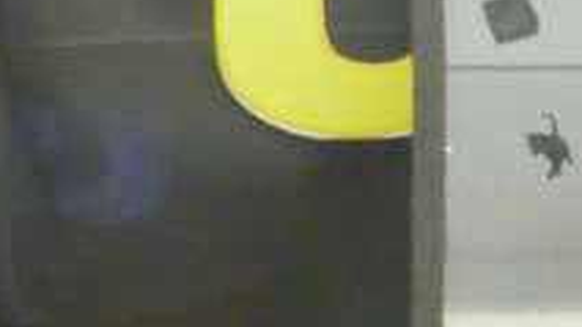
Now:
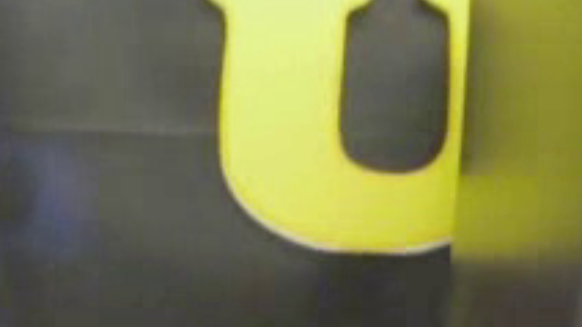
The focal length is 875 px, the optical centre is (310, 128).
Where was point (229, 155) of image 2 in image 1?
[225, 56]
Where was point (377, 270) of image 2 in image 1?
[368, 155]
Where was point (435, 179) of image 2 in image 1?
[409, 65]
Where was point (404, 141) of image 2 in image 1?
[384, 31]
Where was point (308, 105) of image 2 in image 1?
[294, 5]
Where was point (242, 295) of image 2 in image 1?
[245, 186]
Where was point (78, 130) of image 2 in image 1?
[88, 45]
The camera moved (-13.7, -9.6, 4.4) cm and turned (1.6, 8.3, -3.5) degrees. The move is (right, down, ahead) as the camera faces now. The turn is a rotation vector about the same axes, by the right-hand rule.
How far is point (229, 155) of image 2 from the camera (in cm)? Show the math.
In image 1: (225, 56)
Lens distortion: too large to triangulate
Depth by eye ≈ 83.5 cm
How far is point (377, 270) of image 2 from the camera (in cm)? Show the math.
In image 1: (368, 155)
Lens distortion: too large to triangulate
Depth by eye ≈ 84.2 cm
